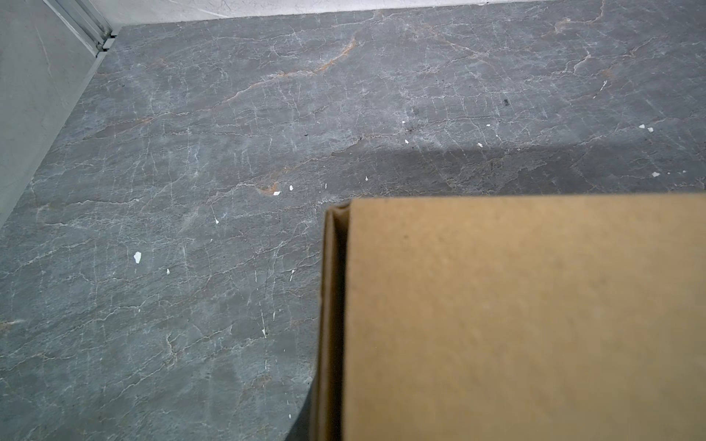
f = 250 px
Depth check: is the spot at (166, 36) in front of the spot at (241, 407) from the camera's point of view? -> no
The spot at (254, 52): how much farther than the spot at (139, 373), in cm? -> 14
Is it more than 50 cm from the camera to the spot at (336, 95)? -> no
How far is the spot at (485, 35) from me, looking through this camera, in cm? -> 31
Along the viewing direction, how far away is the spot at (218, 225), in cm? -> 22
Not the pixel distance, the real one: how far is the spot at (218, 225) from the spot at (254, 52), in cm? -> 23
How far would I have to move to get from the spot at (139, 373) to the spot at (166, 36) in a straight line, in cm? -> 39
